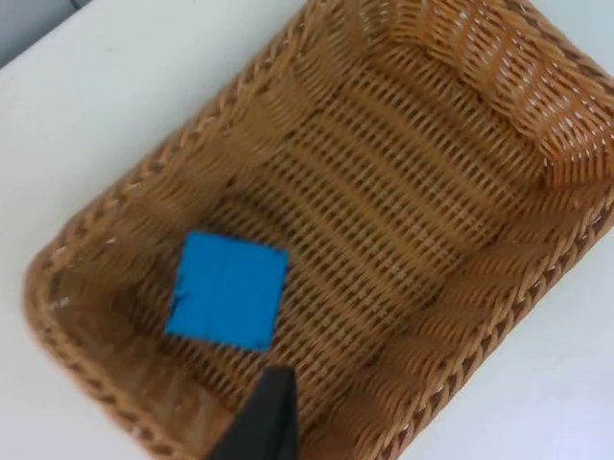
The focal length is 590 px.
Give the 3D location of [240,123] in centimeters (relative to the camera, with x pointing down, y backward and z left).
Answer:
(-6.0, -29.9, 3.6)

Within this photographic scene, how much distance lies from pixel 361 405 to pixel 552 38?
212 mm

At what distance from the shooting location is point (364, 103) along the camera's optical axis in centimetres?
34.1

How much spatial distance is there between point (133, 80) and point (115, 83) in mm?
10

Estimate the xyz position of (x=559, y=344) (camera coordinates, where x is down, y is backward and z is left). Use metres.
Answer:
(0.063, -0.358, -0.150)

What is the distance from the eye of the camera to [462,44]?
32.7 centimetres

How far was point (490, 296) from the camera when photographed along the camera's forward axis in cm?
29.7

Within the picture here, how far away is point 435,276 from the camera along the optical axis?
336 millimetres

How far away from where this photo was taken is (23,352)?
328mm

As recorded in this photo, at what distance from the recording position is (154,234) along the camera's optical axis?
1.022ft

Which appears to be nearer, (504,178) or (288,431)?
(288,431)

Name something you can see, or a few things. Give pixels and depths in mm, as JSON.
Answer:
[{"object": "blue cube", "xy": [227, 290], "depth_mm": 274}, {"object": "basket", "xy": [460, 125], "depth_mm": 344}]

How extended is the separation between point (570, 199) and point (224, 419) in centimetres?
21.8

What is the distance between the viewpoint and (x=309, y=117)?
33.8 centimetres

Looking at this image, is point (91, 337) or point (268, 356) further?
point (268, 356)

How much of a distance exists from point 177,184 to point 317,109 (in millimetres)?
95

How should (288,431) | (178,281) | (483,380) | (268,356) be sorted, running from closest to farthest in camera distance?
(288,431) < (178,281) < (268,356) < (483,380)

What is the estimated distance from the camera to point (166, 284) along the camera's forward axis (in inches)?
12.75
